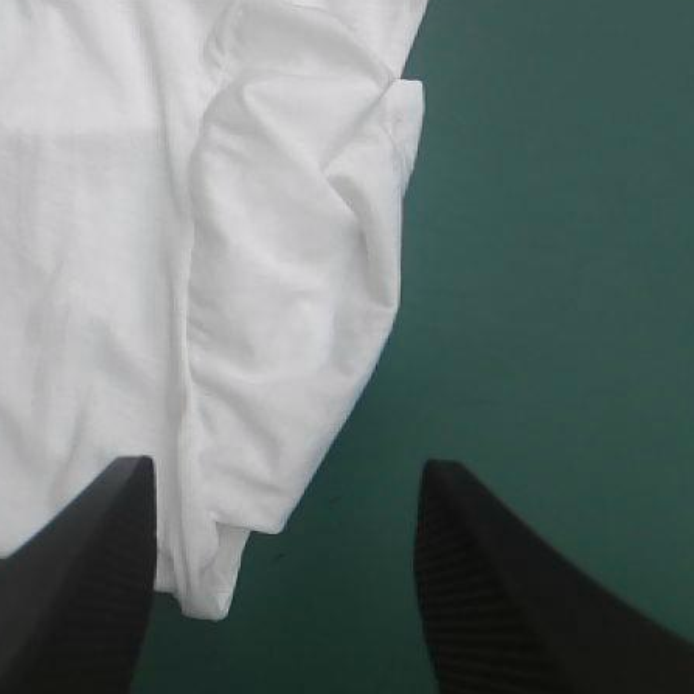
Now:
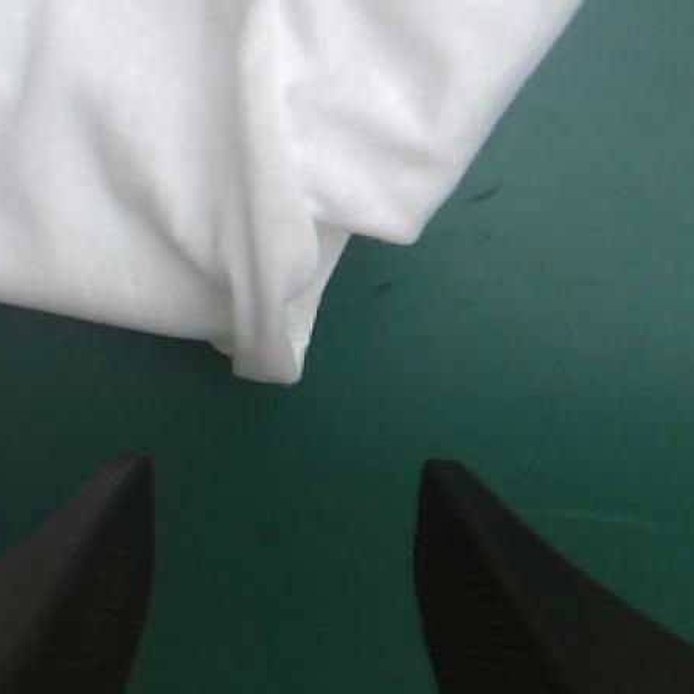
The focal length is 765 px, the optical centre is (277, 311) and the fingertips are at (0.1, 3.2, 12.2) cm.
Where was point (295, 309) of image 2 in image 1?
[210, 574]
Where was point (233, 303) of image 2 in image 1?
[174, 571]
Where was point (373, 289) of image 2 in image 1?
[271, 558]
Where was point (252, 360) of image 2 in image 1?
[187, 605]
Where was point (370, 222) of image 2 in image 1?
[250, 522]
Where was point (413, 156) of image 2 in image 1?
[269, 487]
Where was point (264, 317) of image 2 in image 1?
[190, 579]
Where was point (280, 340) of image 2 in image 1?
[201, 593]
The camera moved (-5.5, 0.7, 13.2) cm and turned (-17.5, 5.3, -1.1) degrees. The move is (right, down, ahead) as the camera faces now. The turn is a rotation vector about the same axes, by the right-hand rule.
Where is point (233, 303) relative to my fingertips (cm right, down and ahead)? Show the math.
In image 1: (174, 571)
Lens distortion: small
Corrected for the turn = (174, 571) rotated by (17.5, -5.3, 1.1) degrees = (105, 327)
Disparity in x = 105 - 233 = -128 px
Pixels from centre = 105 - 277 = -172 px
Depth = (focal length * move right - pixels from centre * move ahead) / disparity = (765 * (-5.5) - (-172) * 13.2) / (-128) = (-4207.5 - (-2270.4)) / (-128) = -1937.1 / (-128) = 15.1 cm
Right of the camera = (x - centre x) * depth / focal length = (233 - 277) * 15.1 / 765 = -0.9 cm
Down from the camera = (y - centre y) * depth / focal length = (303 - 311) * 15.1 / 765 = -0.2 cm
From the fingertips = (right, down, depth) - fingertips = (-0.9, -0.2, 15.1) - (0.1, 3.2, 12.2) = (-1.0, -3.4, 2.9) cm
If I closed now, would that point be between the fingertips? no
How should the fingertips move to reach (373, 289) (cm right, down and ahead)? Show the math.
In image 1: (271, 558)
Lens distortion: small
Corrected for the turn = (271, 558) rotated by (17.5, -5.3, 1.1) degrees = (199, 316)
Disparity in x = 199 - 373 = -174 px
Pixels from centre = 199 - 277 = -78 px
Depth = (focal length * move right - pixels from centre * move ahead) / disparity = (765 * (-5.5) - (-78) * 13.2) / (-174) = (-4207.5 - (-1029.6)) / (-174) = -3177.9 / (-174) = 18.3 cm
Right of the camera = (x - centre x) * depth / focal length = (373 - 277) * 18.3 / 765 = 2.3 cm
Down from the camera = (y - centre y) * depth / focal length = (289 - 311) * 18.3 / 765 = -0.5 cm
From the fingertips = (right, down, depth) - fingertips = (2.3, -0.5, 18.3) - (0.1, 3.2, 12.2) = (2.2, -3.7, 6.1) cm
If I closed now, would that point be between the fingertips? no
